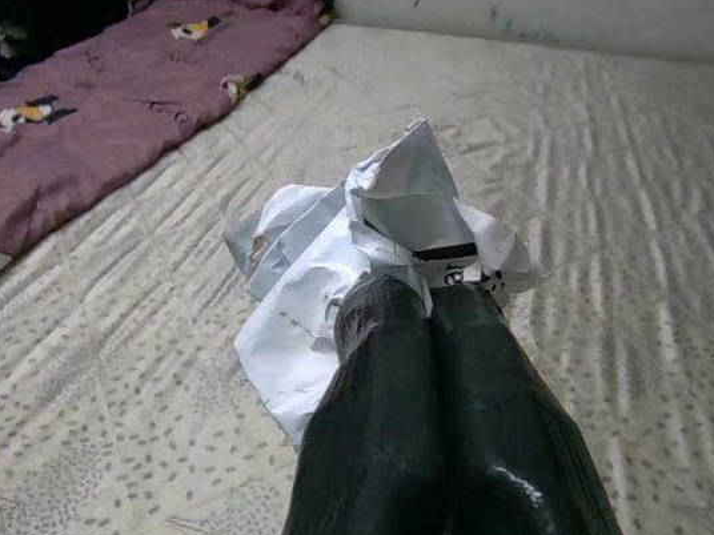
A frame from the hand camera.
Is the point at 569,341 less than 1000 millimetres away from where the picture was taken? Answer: Yes.
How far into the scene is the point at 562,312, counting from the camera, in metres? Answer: About 0.591 metres.
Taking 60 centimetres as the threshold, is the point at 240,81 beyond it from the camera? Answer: Yes.
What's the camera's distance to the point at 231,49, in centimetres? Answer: About 115.0 centimetres.
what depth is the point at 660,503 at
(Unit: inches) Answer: About 16.6 inches.
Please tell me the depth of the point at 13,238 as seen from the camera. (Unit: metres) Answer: About 0.666 metres.
